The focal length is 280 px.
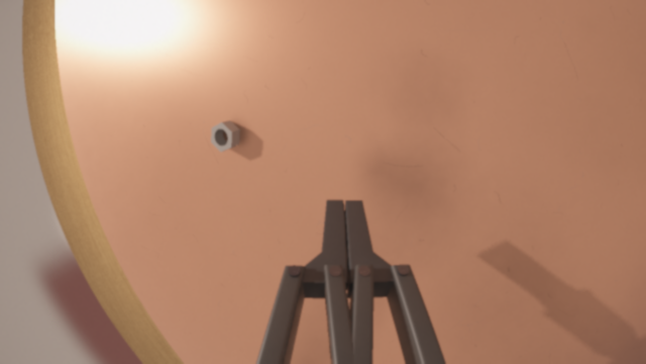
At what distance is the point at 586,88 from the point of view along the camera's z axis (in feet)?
0.344

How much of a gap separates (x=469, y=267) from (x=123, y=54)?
36.3cm

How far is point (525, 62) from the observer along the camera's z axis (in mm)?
117

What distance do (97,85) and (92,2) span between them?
0.383 ft

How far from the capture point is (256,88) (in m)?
0.177

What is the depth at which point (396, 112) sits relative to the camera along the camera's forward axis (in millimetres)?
153

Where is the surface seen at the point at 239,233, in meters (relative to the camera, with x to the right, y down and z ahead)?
(-0.071, 0.044, 0.225)

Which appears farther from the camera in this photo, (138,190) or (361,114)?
(138,190)

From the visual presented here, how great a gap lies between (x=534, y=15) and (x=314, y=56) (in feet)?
0.451

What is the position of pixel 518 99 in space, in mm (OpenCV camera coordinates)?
(111, -47, 125)

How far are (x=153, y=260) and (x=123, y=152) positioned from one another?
140 millimetres

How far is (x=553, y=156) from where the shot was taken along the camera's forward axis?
0.126m

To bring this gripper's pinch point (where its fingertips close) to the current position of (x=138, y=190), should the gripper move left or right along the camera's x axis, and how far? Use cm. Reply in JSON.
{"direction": "left", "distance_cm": 21.6}

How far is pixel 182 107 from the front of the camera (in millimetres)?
204

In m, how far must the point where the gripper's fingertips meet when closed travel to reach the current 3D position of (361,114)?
0.061

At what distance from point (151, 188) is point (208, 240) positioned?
0.087 metres

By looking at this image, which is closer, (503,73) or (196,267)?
(503,73)

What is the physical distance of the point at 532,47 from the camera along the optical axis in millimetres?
112

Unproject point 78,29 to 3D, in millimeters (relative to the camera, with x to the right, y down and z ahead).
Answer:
(-337, -209, 233)

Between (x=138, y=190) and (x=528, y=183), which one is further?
(x=138, y=190)

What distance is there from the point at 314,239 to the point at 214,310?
184 mm

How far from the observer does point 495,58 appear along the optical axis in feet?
0.402

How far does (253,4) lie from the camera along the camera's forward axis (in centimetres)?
15.7

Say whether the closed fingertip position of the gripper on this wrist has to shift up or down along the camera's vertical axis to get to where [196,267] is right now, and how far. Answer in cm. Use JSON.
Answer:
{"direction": "down", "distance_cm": 7.7}

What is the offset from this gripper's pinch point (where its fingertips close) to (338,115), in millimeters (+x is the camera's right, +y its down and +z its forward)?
(-1, -54, 31)
